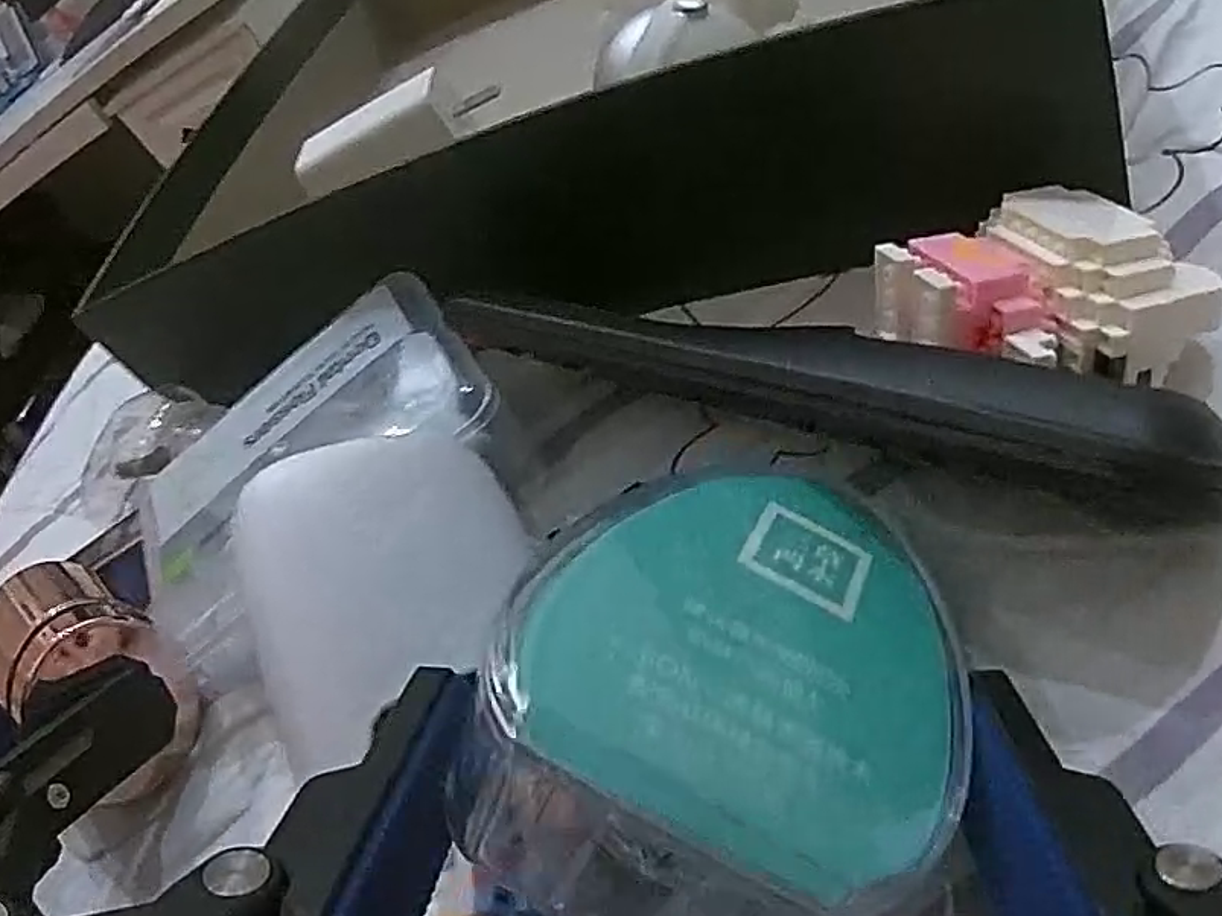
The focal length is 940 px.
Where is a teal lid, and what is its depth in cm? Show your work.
Pixel: (729, 680)
Endpoints: (558, 553), (964, 781)
Size in the image = sqrt((964 - 558)**2 + (781 - 553)**2) = 466 px
Actual size ~ 5.1 cm
Depth = focal length * actual size / size in the image = 940 * 5.1 / 466 = 10.3 cm
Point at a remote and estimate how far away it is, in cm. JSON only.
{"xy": [875, 402], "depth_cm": 11.4}
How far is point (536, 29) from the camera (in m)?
0.342
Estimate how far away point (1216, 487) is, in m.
0.096
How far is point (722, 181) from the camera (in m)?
0.177
